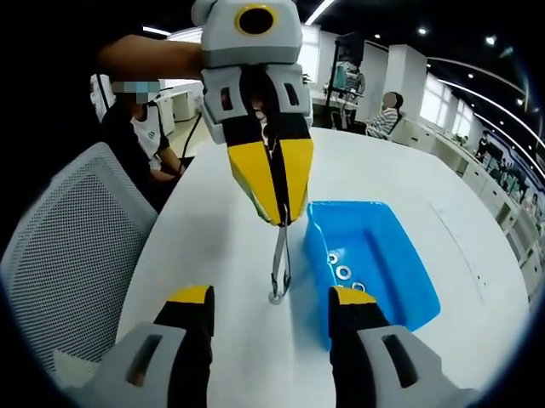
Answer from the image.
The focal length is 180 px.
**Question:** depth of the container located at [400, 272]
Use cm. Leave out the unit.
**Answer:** 17.0

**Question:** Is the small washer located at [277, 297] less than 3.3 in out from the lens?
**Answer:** no

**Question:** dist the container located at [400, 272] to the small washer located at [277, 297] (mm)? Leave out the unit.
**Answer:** 153

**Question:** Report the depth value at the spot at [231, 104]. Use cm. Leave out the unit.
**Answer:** 10.1

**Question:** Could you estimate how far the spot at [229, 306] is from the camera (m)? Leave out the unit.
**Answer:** 0.159

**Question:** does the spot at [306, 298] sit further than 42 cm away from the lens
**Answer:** no

